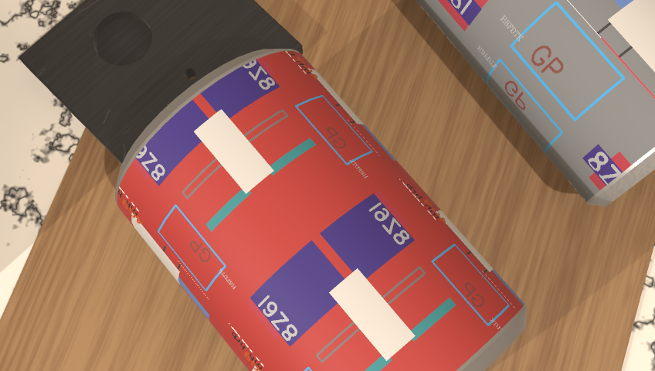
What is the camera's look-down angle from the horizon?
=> 75 deg
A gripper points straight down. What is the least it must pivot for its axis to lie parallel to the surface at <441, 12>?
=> 6 deg
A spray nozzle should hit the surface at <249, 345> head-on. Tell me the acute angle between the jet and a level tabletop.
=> 29 deg
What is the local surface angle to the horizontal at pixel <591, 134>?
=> 55 deg
